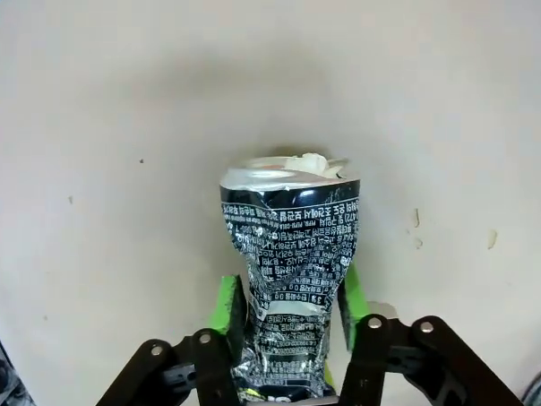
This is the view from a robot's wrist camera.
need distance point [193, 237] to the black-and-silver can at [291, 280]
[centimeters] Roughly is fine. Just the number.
7
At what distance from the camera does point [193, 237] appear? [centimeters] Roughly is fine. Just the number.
17
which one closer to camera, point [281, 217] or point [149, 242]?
point [281, 217]
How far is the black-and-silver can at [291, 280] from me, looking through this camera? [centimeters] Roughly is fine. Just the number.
12
